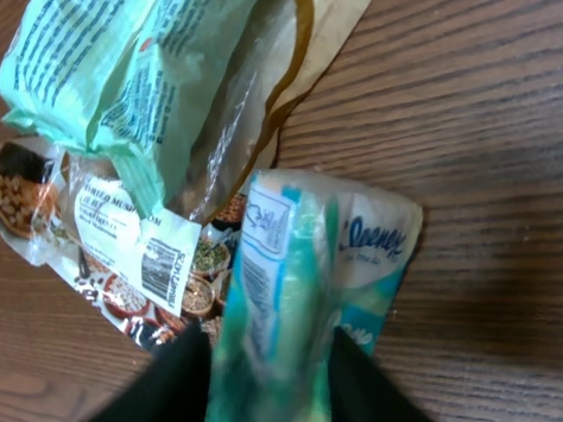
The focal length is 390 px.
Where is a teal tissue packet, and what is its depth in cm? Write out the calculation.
Pixel: (114, 65)
Endpoints: (17, 31), (208, 109)
Span in pixels = √((208 − 17)² + (109 − 31)²) = 206 px
Actual span ≈ 6.1 cm
Distance from the camera = focal length × actual span / span in pixels = 390 × 6.1 / 206 = 11.5 cm
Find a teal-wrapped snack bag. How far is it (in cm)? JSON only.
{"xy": [330, 230], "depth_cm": 7.5}
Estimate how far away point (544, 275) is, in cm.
10.1
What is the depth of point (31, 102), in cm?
11.3
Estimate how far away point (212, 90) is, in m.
0.120
